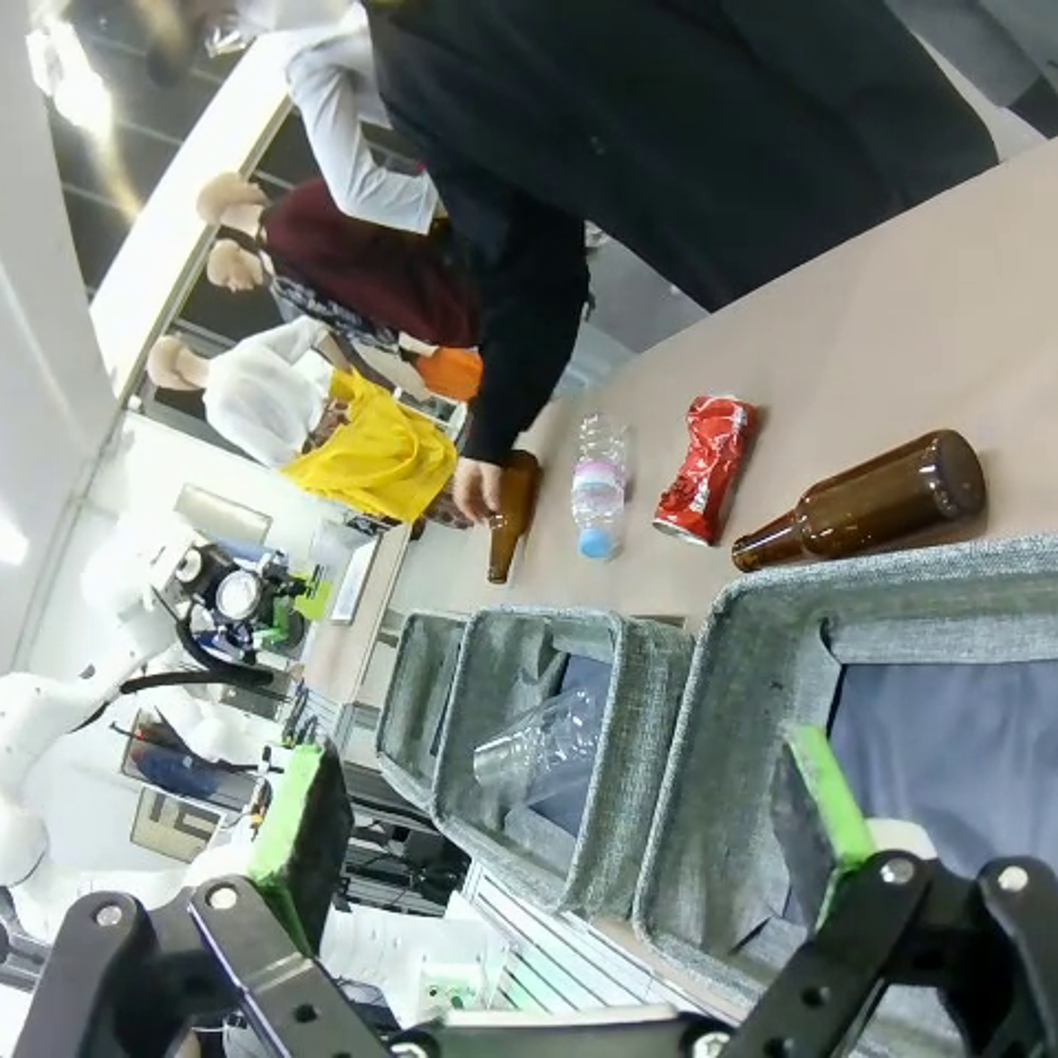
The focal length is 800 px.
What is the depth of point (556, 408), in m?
1.150
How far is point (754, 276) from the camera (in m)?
0.762
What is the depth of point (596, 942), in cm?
81.3
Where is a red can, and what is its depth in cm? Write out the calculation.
Pixel: (708, 466)
Edge pixels: (684, 538), (731, 398)
Size in pixels = √((731 − 684)² + (538 − 398)²) = 148 px
True size ≈ 12.3 cm
Distance = focal length × true size / size in pixels = 800 × 12.3 / 148 = 66.5 cm
